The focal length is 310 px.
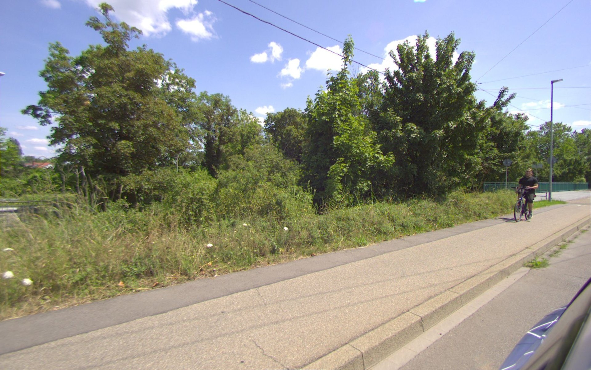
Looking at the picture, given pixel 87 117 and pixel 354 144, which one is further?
pixel 87 117

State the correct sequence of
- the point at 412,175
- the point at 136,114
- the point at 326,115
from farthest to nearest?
the point at 136,114
the point at 412,175
the point at 326,115

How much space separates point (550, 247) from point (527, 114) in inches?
1215

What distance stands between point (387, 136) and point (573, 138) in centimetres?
7807

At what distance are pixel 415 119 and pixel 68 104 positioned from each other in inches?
595

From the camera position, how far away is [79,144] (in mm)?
12001

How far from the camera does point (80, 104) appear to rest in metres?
13.7

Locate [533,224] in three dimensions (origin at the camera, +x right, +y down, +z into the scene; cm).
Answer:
(783, 132, 991)

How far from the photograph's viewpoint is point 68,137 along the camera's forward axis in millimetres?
13753

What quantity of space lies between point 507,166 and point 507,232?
87.3 ft

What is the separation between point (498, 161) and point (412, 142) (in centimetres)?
2352

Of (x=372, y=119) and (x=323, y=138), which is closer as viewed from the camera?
(x=323, y=138)

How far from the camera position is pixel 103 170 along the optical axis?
1577 cm

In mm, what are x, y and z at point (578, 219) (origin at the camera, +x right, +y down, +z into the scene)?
(10912, 1377, 11602)

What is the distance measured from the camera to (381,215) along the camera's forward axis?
7.32 metres

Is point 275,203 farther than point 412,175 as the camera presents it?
No

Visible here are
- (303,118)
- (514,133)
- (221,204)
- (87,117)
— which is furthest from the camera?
(514,133)

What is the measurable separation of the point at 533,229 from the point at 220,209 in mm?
8786

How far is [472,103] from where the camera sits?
10669mm

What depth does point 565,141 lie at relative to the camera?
210ft

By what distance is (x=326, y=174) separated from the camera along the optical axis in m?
7.81

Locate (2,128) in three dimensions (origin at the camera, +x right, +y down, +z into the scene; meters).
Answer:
(-19.52, -3.43, 20.62)

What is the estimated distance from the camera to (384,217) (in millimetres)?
7074
